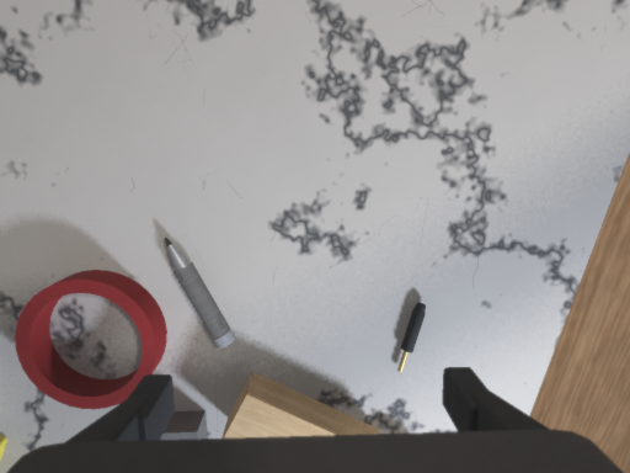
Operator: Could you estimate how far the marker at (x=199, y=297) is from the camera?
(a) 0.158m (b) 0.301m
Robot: b
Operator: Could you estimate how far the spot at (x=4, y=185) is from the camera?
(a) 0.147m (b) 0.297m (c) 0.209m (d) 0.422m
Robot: b
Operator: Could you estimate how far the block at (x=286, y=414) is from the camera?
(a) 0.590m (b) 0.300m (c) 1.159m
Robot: b
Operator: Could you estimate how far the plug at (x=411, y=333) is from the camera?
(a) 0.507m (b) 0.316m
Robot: b
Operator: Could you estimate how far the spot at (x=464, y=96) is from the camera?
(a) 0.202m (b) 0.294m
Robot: b
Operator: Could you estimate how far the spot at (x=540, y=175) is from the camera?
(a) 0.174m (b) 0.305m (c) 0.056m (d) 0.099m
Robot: b
